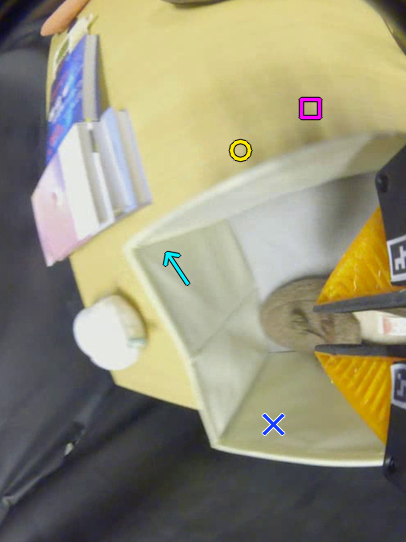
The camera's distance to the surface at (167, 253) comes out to 0.211 m.
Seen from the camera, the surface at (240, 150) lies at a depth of 0.281 m.
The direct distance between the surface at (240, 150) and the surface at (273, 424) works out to 0.285 m.
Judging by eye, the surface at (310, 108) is 0.217 m from the camera.
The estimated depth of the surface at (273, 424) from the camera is 0.199 m.
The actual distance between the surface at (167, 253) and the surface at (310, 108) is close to 0.220 m.
